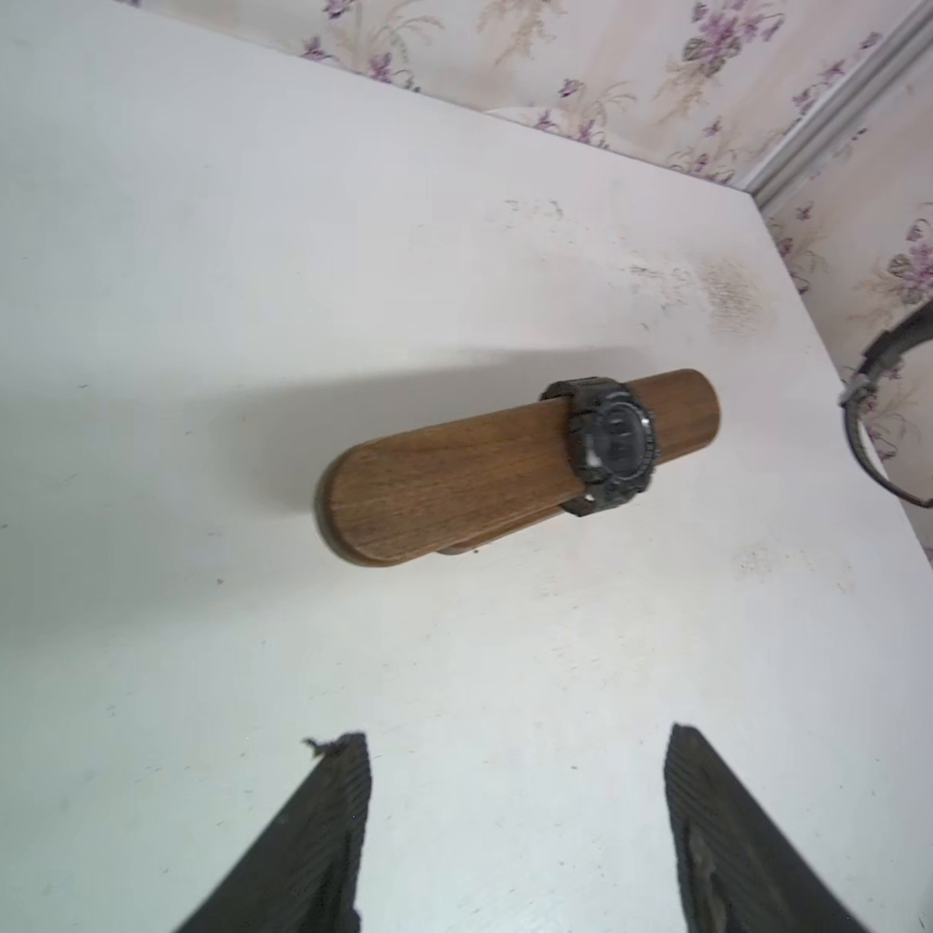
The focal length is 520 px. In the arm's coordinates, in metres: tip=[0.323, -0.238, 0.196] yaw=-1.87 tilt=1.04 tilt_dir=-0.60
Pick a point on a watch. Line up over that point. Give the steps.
Watch: pixel (612, 432)
Going straight down, the gripper lands at: (340, 761)
Offset right in the image ≈ 0.094 m
Offset up in the image ≈ 0.137 m
Image right, in the arm's axes = (cos(yaw), sin(yaw)) = (cos(-1.87), sin(-1.87)) = (-0.295, -0.956)
Image up, in the arm's axes = (-sin(yaw), cos(yaw)) = (0.956, -0.295)
Move = offset right × image right + offset up × image up = 0.094 × (-0.295, -0.956) + 0.137 × (0.956, -0.295) = (0.103, -0.130) m
Target = tip + move = (0.323, -0.238) + (0.103, -0.130) = (0.426, -0.368) m
Distance to move = √(0.103² + (-0.130)²) = 0.166 m
Lined up before moving (within 0.02 m)? 0.166 ≥ 0.02, so no
